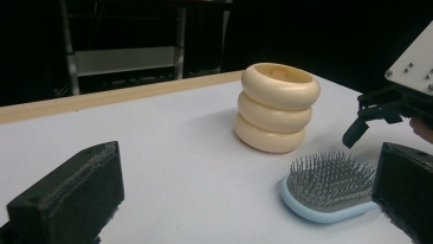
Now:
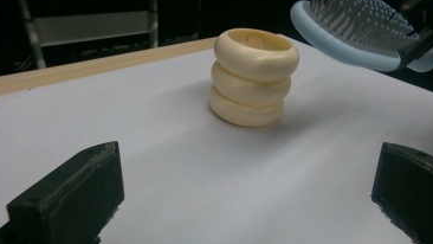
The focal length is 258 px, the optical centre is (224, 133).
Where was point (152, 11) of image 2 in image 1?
[178, 46]
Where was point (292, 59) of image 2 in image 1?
[313, 91]
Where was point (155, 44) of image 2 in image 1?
[180, 76]
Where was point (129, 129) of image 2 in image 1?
[161, 149]
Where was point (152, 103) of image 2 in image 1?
[181, 127]
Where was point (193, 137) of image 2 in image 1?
[218, 160]
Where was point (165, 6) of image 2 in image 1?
[190, 42]
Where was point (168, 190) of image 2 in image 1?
[195, 205]
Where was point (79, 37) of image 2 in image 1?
[112, 68]
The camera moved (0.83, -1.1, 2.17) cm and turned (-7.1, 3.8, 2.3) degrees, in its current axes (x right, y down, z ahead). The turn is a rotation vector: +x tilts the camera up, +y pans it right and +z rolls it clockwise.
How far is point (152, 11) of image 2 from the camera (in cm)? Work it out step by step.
Match in image 1: (178, 46)
Lens distortion: small
Without the rotation = (178, 46) rotated by (7.1, -3.8, -2.3) degrees = (153, 9)
Shift in y = 9 - 11 = -2 px, too small to triangulate
Depth by eye ≈ 168.6 cm
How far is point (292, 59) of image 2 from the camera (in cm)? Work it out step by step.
Match in image 1: (313, 91)
Lens distortion: small
Without the rotation = (313, 91) rotated by (7.1, -3.8, -2.3) degrees = (294, 55)
Shift in y = 55 - 59 = -4 px, too small to triangulate
Depth by eye ≈ 28.6 cm
